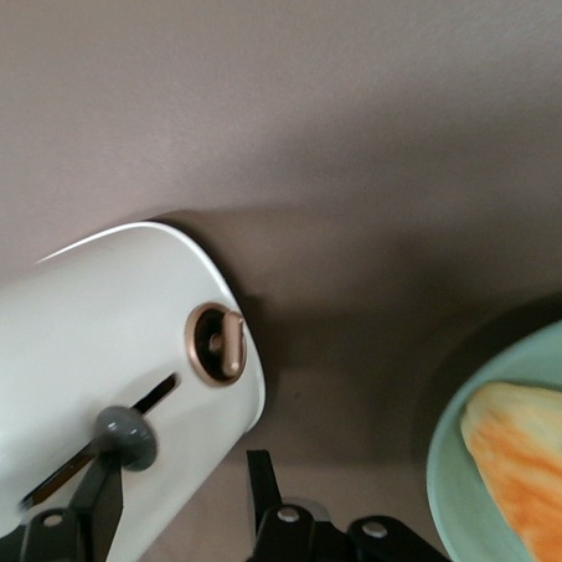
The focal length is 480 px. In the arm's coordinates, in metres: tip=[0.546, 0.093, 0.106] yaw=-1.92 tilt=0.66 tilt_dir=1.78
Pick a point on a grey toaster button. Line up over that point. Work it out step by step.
Grey toaster button: pixel (125, 434)
Where the gripper would land: (316, 322)
Gap right in the picture ≈ -0.019 m
Gap up in the picture ≈ 0.009 m, after correcting for the viewing angle (in raw pixels, the point is below the landing spot)
Picture right, in the arm's axes = (cos(yaw), sin(yaw)) = (cos(-1.92), sin(-1.92)) = (-0.342, -0.940)
Picture up, in the arm's axes = (-sin(yaw), cos(yaw)) = (0.940, -0.342)
Move = gap right × picture right + gap up × picture up = -0.019 × (-0.342, -0.940) + 0.009 × (0.940, -0.342) = (0.015, 0.015) m
New position = tip + move = (0.546, 0.093) + (0.015, 0.015) = (0.561, 0.108) m
Length of the move = √(0.015² + 0.015²) = 0.021 m
Lined up already (within 0.02 m)? 0.021 ≥ 0.02, so no
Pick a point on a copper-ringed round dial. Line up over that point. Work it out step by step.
Copper-ringed round dial: pixel (217, 345)
Where the gripper would land: (316, 322)
Gap right in the picture ≈ -0.026 m
Gap up in the picture ≈ 0.005 m, after correcting for the viewing angle (in raw pixels, the point is below the landing spot)
Picture right, in the arm's axes = (cos(yaw), sin(yaw)) = (cos(-1.92), sin(-1.92)) = (-0.342, -0.940)
Picture up, in the arm's axes = (-sin(yaw), cos(yaw)) = (0.940, -0.342)
Move = gap right × picture right + gap up × picture up = -0.026 × (-0.342, -0.940) + 0.005 × (0.940, -0.342) = (0.014, 0.023) m
New position = tip + move = (0.546, 0.093) + (0.014, 0.023) = (0.560, 0.116) m
Length of the move = √(0.014² + 0.023²) = 0.027 m
Lined up already (within 0.02 m)? 0.027 ≥ 0.02, so no
